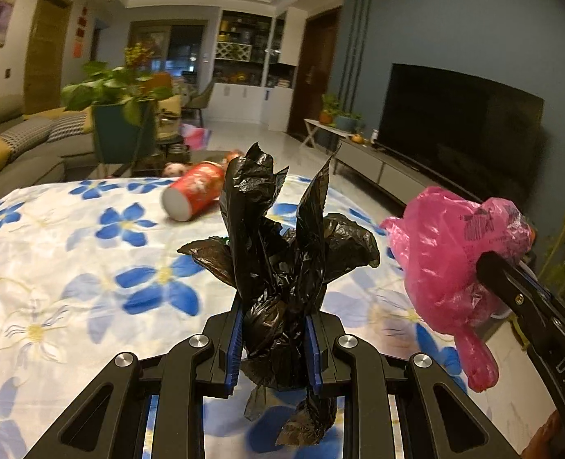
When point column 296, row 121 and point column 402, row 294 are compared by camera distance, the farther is point column 296, row 121.
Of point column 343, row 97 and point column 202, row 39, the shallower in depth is point column 343, row 97.
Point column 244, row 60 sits 4.04 m from the camera.
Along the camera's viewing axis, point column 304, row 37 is 3.51 m out.
